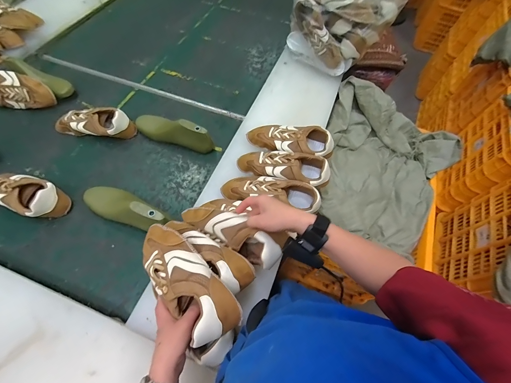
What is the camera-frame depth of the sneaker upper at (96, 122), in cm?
74.2
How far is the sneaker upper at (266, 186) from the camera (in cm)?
60.0
